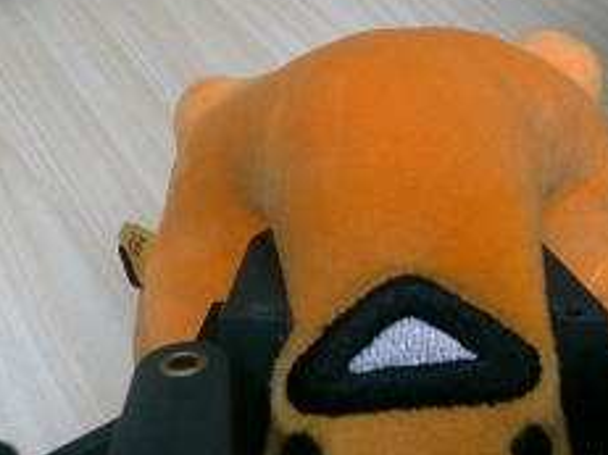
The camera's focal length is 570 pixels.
the orange plush toy at pixel (404, 164) depth estimate (mm) ... 71
3D distance between the spot at (111, 180) and the orange plush toy at pixel (404, 164) (mm) ... 192
camera depth of the spot at (288, 327) (mm) ... 71
the spot at (111, 180) distance from lens (mm) ... 240
closer to viewer the spot at (43, 451) vs the spot at (214, 195) ... spot at (214, 195)
